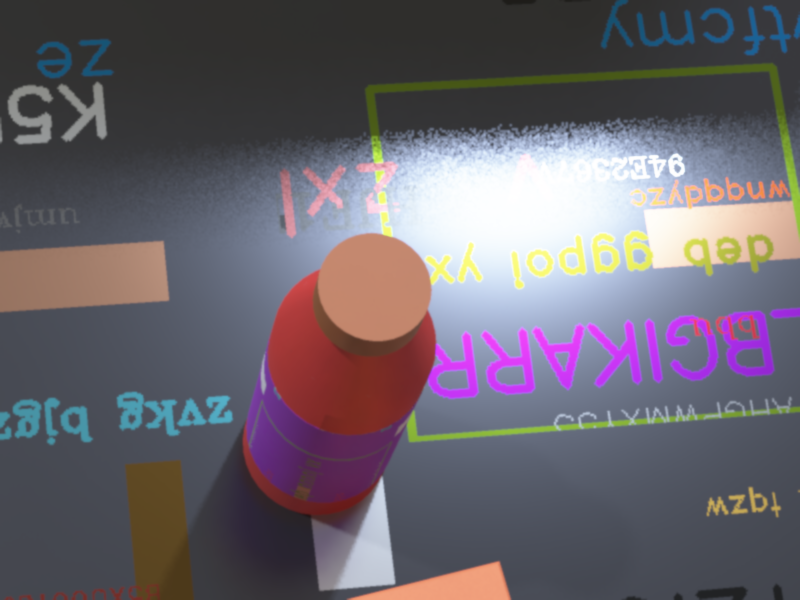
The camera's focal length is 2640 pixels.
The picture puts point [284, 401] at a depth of 0.74 m.
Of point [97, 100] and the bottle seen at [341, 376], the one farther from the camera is point [97, 100].
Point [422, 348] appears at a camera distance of 0.72 m.
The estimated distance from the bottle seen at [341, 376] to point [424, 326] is 0.03 m.
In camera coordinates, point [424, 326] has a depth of 0.72 m.
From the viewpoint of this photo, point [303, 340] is 0.71 m away.
